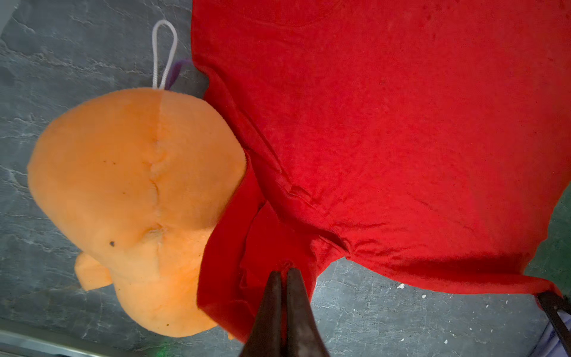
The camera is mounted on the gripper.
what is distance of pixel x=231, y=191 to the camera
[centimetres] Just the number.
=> 14
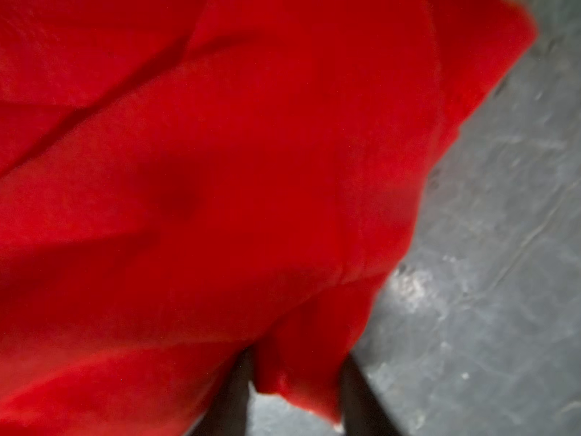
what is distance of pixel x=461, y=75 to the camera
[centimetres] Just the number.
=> 7
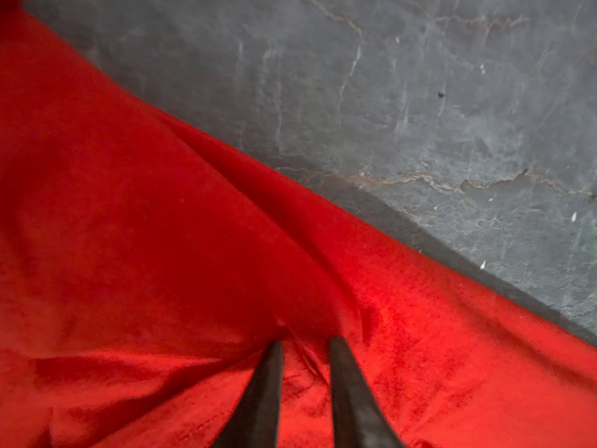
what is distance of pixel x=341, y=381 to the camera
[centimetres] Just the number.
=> 7
